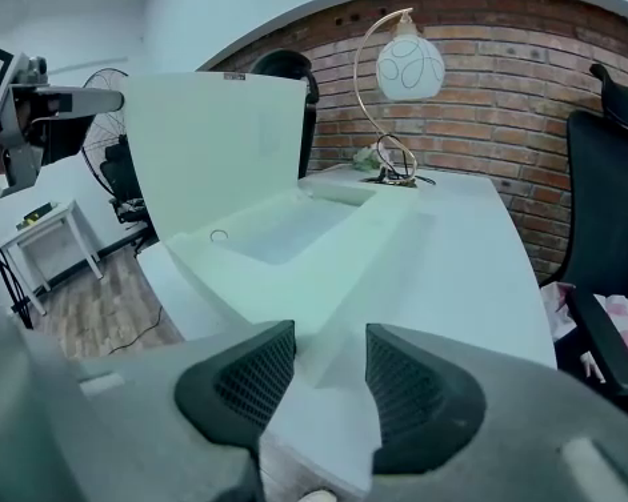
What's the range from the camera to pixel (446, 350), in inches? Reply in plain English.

The camera sees pixel (446, 350) at a depth of 2.8in.

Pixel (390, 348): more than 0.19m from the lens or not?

No.

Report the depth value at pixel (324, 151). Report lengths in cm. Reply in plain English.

From where the picture was taken, pixel (324, 151) is about 88.2cm away.

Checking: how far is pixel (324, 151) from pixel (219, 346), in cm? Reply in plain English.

Measured point to point, pixel (324, 151) and pixel (219, 346) are 95.5cm apart.

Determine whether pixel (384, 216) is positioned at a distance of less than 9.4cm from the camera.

No.

